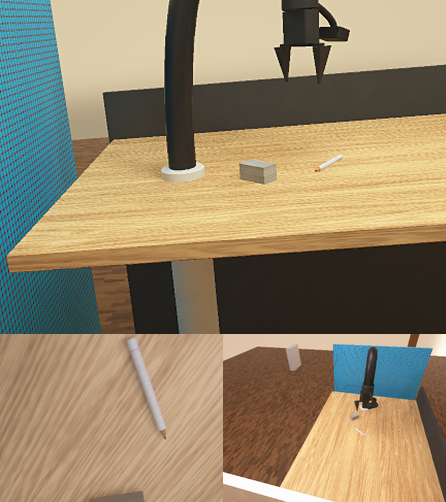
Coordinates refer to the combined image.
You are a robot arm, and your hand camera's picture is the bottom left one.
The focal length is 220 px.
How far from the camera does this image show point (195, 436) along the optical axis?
26.4 cm

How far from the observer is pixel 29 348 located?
23.9 cm

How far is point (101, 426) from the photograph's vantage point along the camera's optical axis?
26.4 cm

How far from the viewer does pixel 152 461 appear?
0.905 feet

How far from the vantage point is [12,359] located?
243 millimetres

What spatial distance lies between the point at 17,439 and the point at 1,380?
0.071 metres

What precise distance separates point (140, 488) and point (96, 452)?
0.257ft

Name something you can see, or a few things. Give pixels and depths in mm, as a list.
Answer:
- pen (146,385): 236 mm

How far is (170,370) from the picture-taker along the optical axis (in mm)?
241

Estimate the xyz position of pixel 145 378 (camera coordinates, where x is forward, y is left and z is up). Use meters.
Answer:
(0.234, -0.036, 0.042)

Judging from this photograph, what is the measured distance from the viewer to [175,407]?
0.253m

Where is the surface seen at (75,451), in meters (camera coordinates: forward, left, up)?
(0.275, 0.045, -0.041)

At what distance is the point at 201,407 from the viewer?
252 mm
